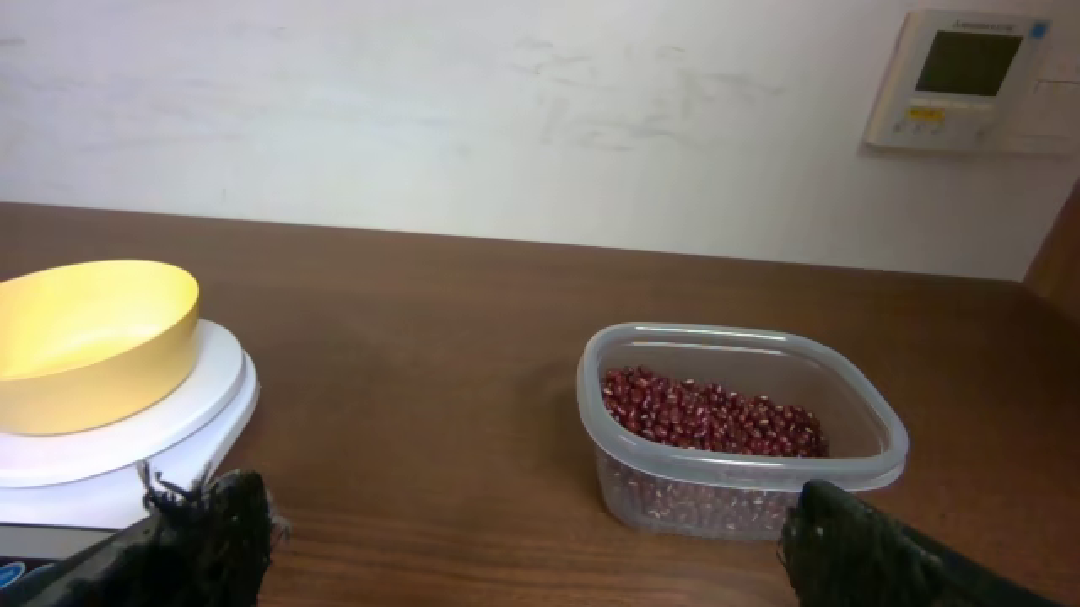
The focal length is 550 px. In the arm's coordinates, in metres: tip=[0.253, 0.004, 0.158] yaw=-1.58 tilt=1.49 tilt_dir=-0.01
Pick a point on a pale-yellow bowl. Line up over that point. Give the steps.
Pale-yellow bowl: pixel (98, 317)
Spot straight below the gripper: below the picture
Error right in the picture ≈ -0.261 m
Error up in the picture ≈ 0.217 m
Picture right, in the arm's axes = (cos(yaw), sin(yaw)) = (cos(-1.58), sin(-1.58)) = (-0.009, -1.000)
Picture up, in the arm's axes = (-sin(yaw), cos(yaw)) = (1.000, -0.009)
Move = error right · picture right + error up · picture up = -0.261 · (-0.009, -1.000) + 0.217 · (1.000, -0.009) = (0.219, 0.259) m
New position = tip + move = (0.253, 0.004) + (0.219, 0.259) = (0.472, 0.263) m
Length of the move = √(0.219² + 0.259²) = 0.339 m
Lined up to begin with (within 0.02 m)? 0.339 ≥ 0.02, so no
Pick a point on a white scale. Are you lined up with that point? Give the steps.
White scale: pixel (70, 478)
Spot straight below the gripper: below the picture
Error right in the picture ≈ -0.217 m
Error up in the picture ≈ 0.120 m
Picture right, in the arm's axes = (cos(yaw), sin(yaw)) = (cos(-1.58), sin(-1.58)) = (-0.009, -1.000)
Picture up, in the arm's axes = (-sin(yaw), cos(yaw)) = (1.000, -0.009)
Move = error right · picture right + error up · picture up = -0.217 · (-0.009, -1.000) + 0.120 · (1.000, -0.009) = (0.122, 0.216) m
New position = tip + move = (0.253, 0.004) + (0.122, 0.216) = (0.375, 0.220) m
Length of the move = √(0.122² + 0.216²) = 0.248 m
Lined up (within 0.02 m)? 0.248 ≥ 0.02, so no
